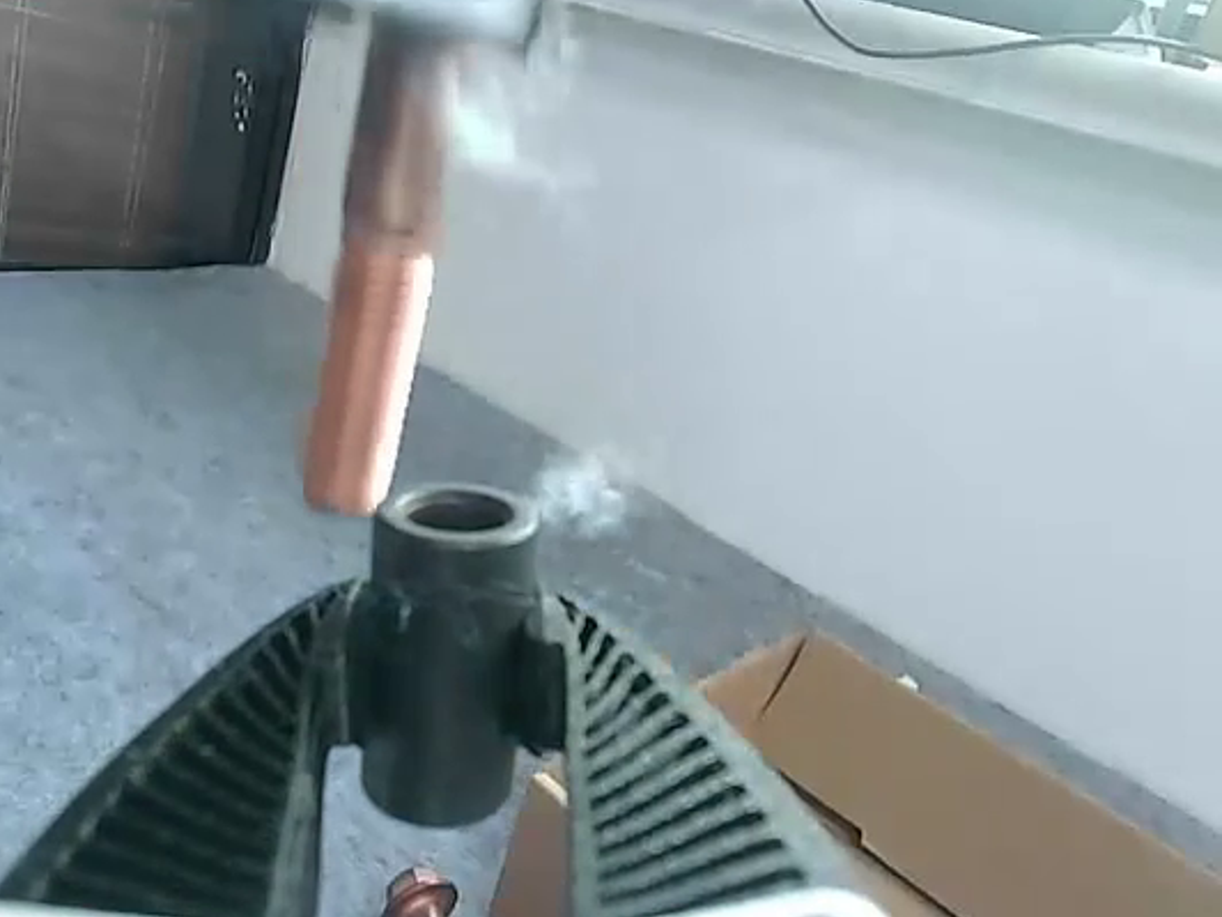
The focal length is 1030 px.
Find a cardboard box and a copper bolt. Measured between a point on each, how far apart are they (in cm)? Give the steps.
Cardboard box: pixel (988, 856), depth ≈ 32.7 cm
Copper bolt: pixel (419, 899), depth ≈ 27.1 cm
Gap across the image ≈ 17.4 cm
Depth gap = 32.7 - 27.1 = 5.6 cm
Straight-line distance = sqrt(gap across the image^2 + depth gap^2) = sqrt(17.4^2 + 5.6^2) = 18.3 cm
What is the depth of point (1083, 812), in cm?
31.5
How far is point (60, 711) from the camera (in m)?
0.319
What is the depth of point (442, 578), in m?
0.112
